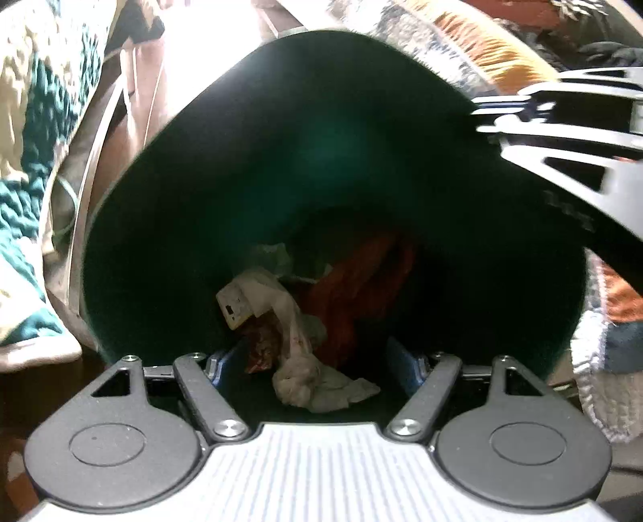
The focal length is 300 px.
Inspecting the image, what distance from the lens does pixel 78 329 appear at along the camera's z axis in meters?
0.249

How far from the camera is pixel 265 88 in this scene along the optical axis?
143 mm

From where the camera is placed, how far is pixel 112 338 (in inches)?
4.91

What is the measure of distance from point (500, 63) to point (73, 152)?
1.858 ft

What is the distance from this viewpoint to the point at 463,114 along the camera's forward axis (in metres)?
0.116

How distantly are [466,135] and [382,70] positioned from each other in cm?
5.5

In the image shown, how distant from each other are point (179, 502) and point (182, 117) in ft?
0.508

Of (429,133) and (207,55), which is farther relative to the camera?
(207,55)

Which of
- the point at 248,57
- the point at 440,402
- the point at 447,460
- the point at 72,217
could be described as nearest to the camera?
the point at 447,460

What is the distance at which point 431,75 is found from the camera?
11.4cm

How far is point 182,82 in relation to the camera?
61.9 centimetres

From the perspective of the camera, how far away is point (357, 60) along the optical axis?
0.133 metres

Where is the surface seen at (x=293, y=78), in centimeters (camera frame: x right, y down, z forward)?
(-1.3, -10.6, 14.4)

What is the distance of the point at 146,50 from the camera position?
0.678 metres

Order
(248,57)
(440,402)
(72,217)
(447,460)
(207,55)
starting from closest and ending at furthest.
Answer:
(447,460)
(440,402)
(248,57)
(72,217)
(207,55)

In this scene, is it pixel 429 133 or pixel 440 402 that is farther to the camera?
pixel 429 133

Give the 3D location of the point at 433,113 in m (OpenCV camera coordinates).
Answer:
(0.058, -0.078, 0.130)

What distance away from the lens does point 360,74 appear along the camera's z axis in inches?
5.52

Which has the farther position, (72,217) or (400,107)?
(72,217)

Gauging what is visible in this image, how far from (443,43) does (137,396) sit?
441 mm

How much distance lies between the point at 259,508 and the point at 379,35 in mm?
546

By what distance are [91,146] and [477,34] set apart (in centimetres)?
54.2

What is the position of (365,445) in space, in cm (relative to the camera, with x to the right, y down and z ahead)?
(1.0, 3.6, 5.2)
